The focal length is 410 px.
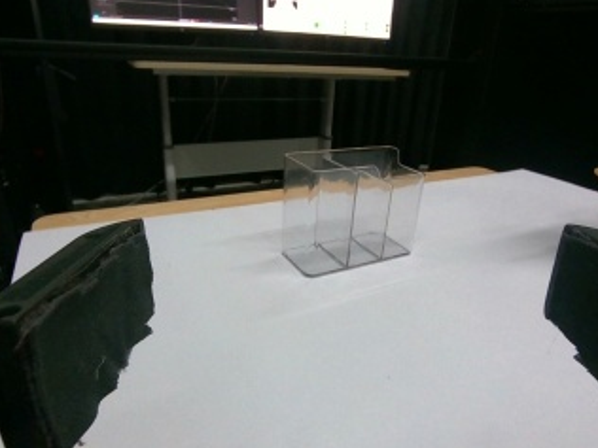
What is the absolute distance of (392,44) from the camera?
208.8 cm

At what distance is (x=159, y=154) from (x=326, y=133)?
943mm

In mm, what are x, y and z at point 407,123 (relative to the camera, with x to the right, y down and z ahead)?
(734, -675, 2745)

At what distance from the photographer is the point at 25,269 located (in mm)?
369

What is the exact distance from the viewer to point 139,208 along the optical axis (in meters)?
0.554

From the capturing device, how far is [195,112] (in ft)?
6.860

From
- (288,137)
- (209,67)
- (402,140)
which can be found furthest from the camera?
(402,140)

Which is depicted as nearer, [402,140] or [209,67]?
[209,67]

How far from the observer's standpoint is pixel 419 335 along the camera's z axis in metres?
0.308

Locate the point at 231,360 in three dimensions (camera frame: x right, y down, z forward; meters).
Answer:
(-0.045, 0.091, 0.276)

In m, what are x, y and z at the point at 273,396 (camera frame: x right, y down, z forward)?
(-0.015, 0.105, 0.249)

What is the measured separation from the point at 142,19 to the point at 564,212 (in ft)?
4.968

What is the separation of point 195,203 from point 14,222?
113.5cm

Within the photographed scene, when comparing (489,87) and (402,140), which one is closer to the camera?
(489,87)

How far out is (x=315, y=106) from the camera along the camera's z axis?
229.0 cm

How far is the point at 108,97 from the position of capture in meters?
2.049

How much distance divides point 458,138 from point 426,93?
122.0 centimetres

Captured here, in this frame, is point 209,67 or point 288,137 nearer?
point 209,67

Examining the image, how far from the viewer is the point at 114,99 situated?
6.768ft

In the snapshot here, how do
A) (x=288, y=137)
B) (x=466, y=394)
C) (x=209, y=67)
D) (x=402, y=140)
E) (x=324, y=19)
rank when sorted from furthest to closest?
(x=402, y=140), (x=288, y=137), (x=324, y=19), (x=209, y=67), (x=466, y=394)

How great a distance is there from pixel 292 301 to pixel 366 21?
1.819 metres

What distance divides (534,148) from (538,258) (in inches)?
44.73

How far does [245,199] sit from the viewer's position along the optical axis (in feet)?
2.005
